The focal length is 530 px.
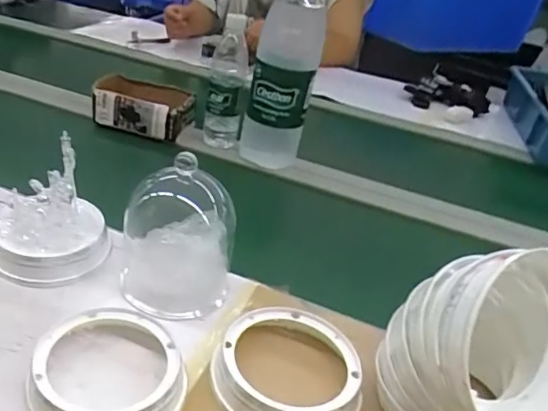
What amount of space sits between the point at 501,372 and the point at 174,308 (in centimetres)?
34.6

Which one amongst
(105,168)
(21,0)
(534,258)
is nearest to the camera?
(534,258)

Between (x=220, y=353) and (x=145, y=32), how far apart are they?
3.587 ft

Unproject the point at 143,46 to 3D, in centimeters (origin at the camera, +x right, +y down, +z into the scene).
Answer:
(-34.9, -42.1, 140.7)

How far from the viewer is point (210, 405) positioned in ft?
1.607

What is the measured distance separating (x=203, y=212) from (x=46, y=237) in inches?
7.80

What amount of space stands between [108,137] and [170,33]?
46.0 centimetres

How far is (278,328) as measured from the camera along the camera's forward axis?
0.595 metres

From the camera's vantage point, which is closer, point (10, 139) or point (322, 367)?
point (322, 367)

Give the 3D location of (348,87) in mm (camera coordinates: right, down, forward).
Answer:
(160, -261, 1246)

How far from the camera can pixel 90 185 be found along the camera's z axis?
3.408 ft

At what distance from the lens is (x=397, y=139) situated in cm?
113.5

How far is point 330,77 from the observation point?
1.213m

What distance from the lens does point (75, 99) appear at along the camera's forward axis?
111.0cm

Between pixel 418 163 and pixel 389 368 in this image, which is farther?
pixel 418 163

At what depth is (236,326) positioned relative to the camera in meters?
0.542

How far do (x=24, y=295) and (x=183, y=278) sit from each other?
186 millimetres

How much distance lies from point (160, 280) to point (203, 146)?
0.420 metres

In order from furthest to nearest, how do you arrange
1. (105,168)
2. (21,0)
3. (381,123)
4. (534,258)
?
(21,0), (381,123), (105,168), (534,258)

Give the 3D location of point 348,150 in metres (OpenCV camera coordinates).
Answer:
(0.149, -0.112, 1.137)

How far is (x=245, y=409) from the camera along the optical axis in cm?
47.9

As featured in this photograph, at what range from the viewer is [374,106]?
1.301 metres

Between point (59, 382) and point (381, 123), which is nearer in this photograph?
point (59, 382)
